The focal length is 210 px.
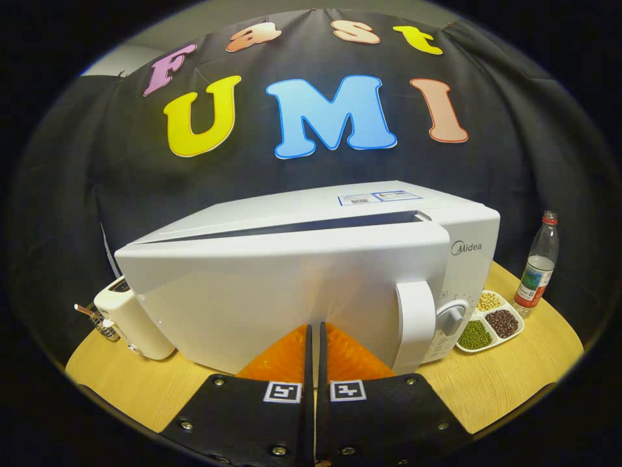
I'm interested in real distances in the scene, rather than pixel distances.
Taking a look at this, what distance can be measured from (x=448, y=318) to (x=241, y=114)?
2.274 ft

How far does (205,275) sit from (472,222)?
0.612 ft

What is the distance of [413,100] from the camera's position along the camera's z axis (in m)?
0.46

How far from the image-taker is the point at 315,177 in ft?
1.82

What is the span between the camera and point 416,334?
9.7 cm

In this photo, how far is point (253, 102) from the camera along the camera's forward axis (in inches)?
19.56

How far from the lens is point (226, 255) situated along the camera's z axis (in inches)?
4.69

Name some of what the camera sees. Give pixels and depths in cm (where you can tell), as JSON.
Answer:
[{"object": "white microwave", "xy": [311, 279], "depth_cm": 11.8}, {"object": "small white toaster", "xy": [133, 321]}, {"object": "clear plastic bottle", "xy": [537, 266]}, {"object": "round control knob", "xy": [452, 318], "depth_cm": 14.1}, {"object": "white divided dish", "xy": [490, 321], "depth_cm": 22.2}]

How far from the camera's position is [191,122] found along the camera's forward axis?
1.693 ft

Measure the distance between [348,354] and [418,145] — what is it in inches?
24.05

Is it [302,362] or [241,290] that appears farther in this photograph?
[241,290]

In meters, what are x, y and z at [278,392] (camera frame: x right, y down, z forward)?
(-0.013, 0.069, 0.058)

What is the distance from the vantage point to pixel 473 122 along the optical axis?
0.44m

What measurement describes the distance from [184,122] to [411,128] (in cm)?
70.2

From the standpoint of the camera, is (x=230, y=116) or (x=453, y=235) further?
(x=230, y=116)

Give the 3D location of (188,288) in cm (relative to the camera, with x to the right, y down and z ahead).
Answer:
(-9.5, 4.8, 13.9)

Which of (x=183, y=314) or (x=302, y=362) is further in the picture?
(x=183, y=314)

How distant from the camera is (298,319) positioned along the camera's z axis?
0.13 meters
